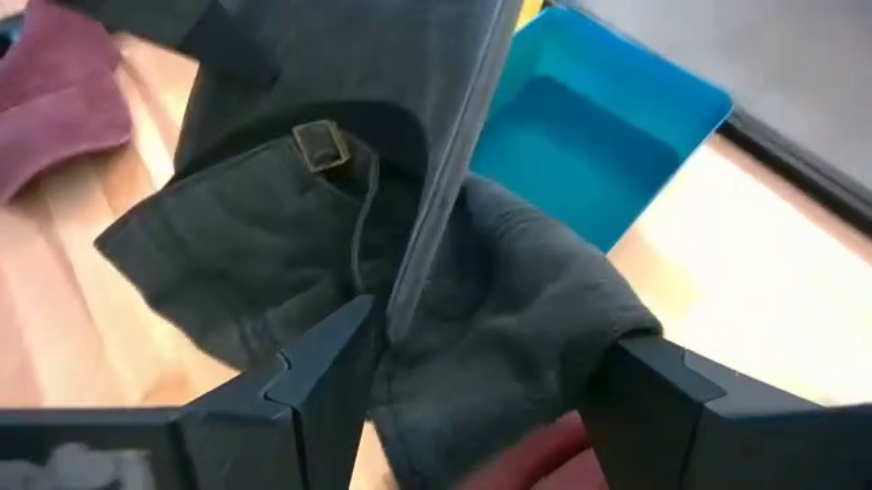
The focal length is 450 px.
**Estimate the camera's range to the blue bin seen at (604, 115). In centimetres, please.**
43.4

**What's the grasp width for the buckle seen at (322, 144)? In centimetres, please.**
1.8

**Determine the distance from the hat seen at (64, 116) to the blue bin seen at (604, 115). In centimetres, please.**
49.7

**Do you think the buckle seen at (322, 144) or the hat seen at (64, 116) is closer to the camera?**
buckle

